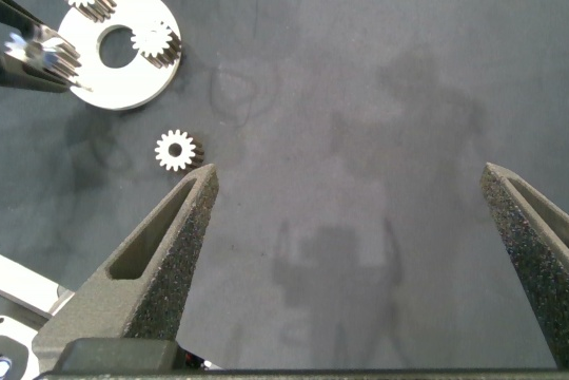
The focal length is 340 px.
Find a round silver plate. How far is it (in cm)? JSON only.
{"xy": [126, 86], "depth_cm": 37.0}
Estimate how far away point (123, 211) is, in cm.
36.9
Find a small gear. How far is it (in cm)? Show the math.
Location: (180, 156)
Edge pixels: (155, 150), (202, 150)
Size in pixels = 202 - 155 = 47 px
Actual size ≈ 4.6 cm
Depth = focal length × actual size / size in pixels = 340 × 4.6 / 47 = 33.3 cm
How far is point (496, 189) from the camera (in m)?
0.12
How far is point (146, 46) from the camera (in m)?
0.35
